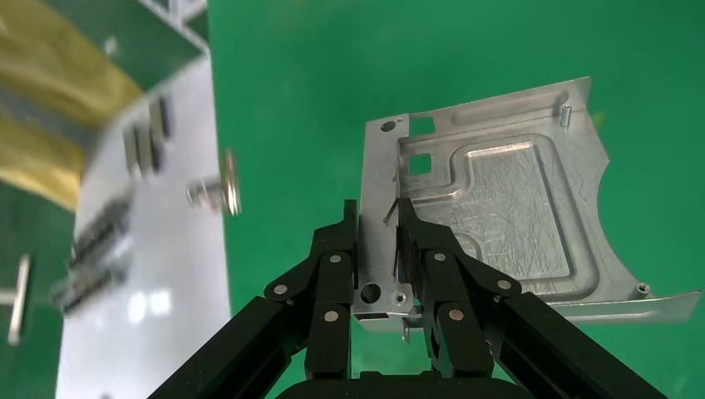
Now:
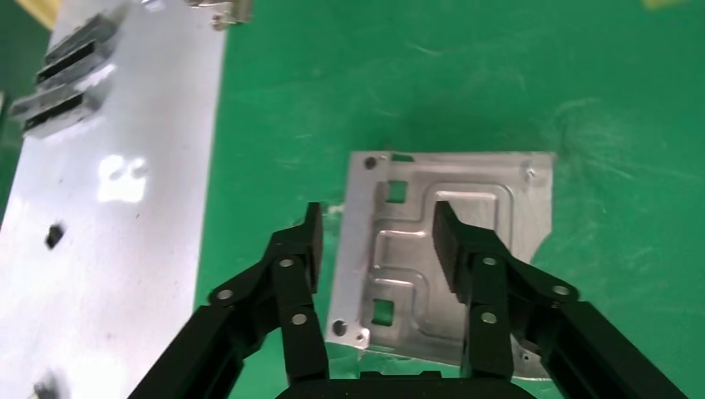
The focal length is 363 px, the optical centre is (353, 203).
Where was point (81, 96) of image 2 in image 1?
[108, 271]
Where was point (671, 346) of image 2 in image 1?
out of view
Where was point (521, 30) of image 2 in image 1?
hidden
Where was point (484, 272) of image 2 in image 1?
on the gripper
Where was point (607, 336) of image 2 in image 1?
on the gripper
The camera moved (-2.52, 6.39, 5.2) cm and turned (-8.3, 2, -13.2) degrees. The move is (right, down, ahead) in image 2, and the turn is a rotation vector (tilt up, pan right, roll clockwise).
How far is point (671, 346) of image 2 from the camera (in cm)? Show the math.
In image 1: out of view, so can't triangulate
Estimated depth ≈ 15.9 cm
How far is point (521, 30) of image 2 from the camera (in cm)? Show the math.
In image 1: hidden, so can't triangulate
Estimated depth ≈ 22.2 cm
